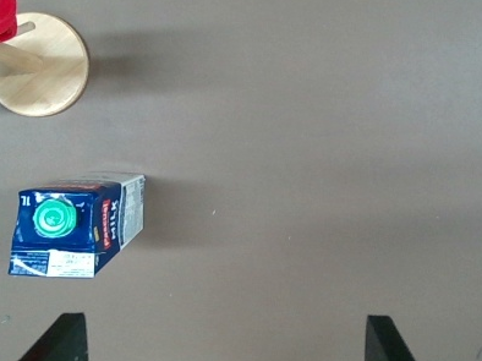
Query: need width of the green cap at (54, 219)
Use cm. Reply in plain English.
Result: The width across the green cap at (54, 219) works out to 3.6 centimetres.
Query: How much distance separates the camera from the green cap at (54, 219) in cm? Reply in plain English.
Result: Relative to the camera, the green cap at (54, 219) sits at a depth of 39.8 centimetres.
